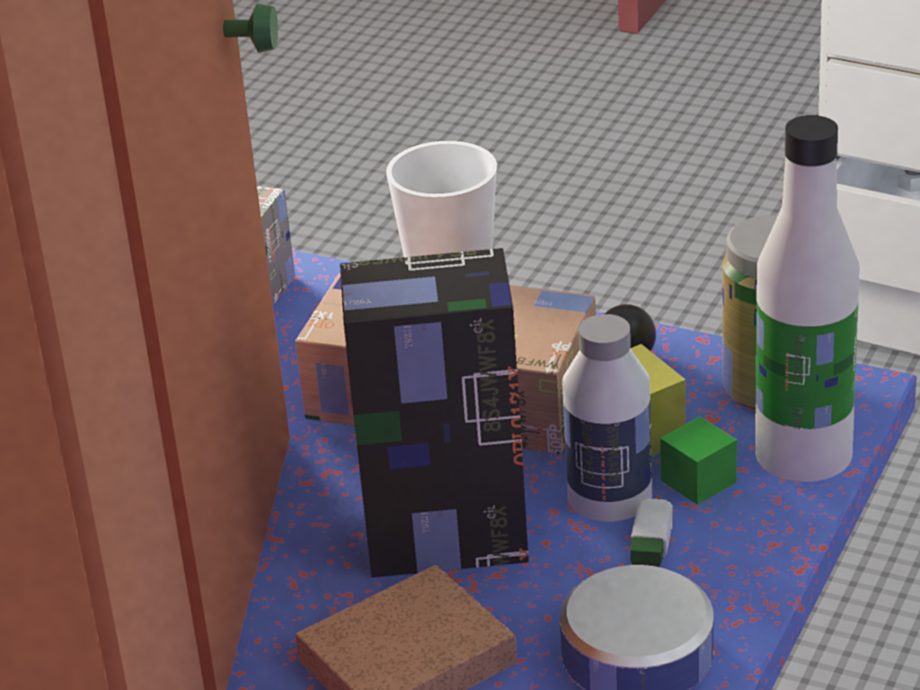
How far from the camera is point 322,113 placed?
3.759 m

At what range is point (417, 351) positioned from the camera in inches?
50.39

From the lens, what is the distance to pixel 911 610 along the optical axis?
266.7 centimetres

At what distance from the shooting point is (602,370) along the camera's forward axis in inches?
53.06

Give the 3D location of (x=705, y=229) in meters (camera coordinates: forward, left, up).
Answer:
(3.387, -0.361, 0.169)

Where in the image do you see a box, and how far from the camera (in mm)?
(409, 640), 1287 mm

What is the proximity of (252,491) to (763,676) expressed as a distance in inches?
12.51

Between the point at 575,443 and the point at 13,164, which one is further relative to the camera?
the point at 575,443

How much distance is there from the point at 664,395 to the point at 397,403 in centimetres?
20.8

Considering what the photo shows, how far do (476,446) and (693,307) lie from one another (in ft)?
6.327

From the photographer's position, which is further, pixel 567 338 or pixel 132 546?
pixel 567 338

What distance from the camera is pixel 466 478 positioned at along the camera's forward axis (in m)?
1.332

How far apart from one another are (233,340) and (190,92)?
16.7cm

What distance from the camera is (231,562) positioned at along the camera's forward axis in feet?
4.281

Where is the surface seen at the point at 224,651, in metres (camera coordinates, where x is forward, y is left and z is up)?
(1.286, 0.131, -0.171)

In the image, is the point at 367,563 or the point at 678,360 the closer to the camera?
the point at 367,563

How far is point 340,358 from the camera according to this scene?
1.467 m

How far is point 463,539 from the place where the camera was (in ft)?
4.450
